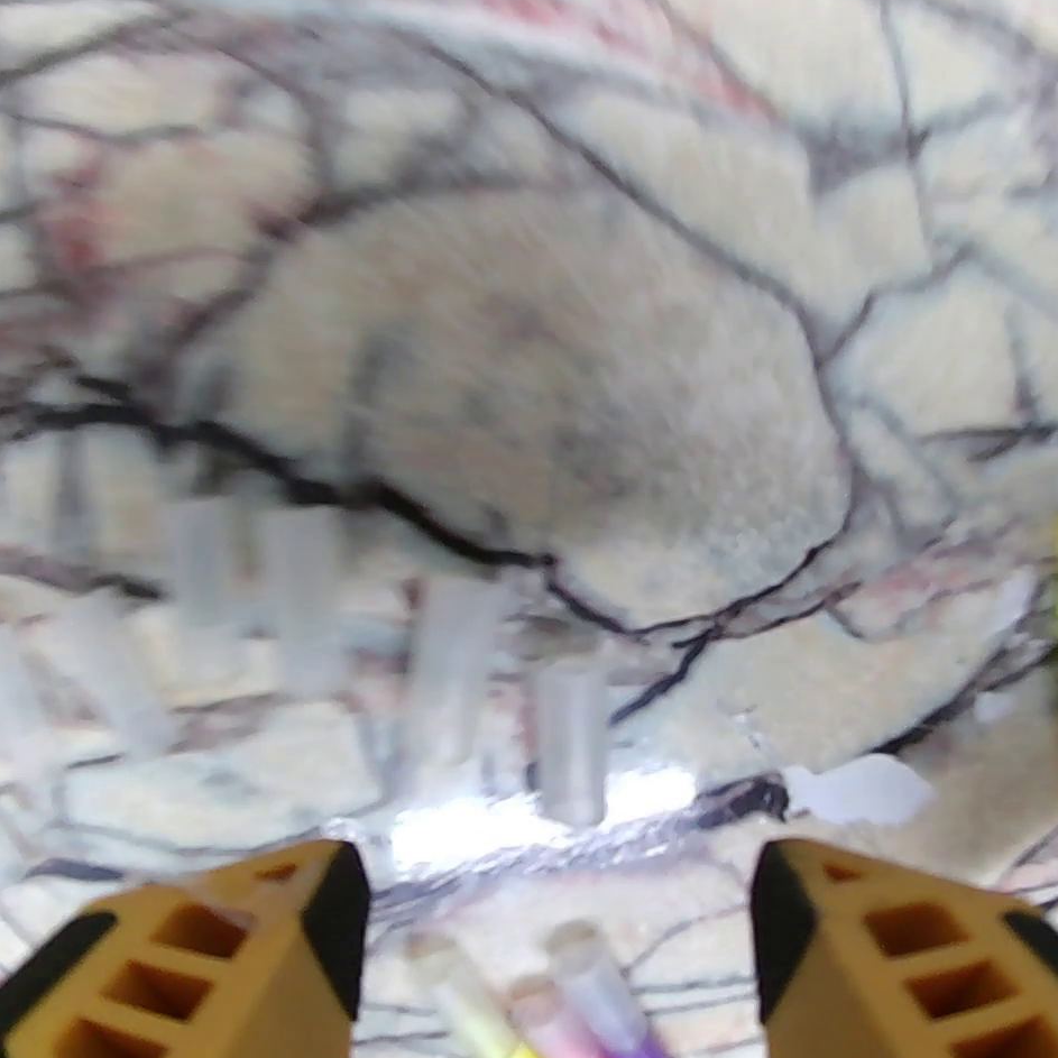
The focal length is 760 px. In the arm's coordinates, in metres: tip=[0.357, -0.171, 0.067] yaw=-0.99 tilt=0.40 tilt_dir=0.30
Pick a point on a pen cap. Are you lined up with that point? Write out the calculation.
Pen cap: pixel (579, 957)
Spot straight below the gripper: (486, 699)
Error right in the image ≈ 0.021 m
Error up in the image ≈ -0.075 m
Image right, in the arm's axes = (cos(yaw), sin(yaw)) = (cos(-0.99), sin(-0.99)) = (0.549, -0.836)
Image up, in the arm's axes = (-sin(yaw), cos(yaw)) = (0.836, 0.549)
Move = error right × image right + error up × image up = 0.021 × (0.549, -0.836) + (-0.075) × (0.836, 0.549) = (-0.051, -0.059) m
Goal = tip + move = (0.357, -0.171) + (-0.051, -0.059) = (0.306, -0.230) m
Length of the move = √((-0.051)² + (-0.059)²) = 0.078 m
Lined up (within 0.02 m)? 0.078 ≥ 0.02, so no
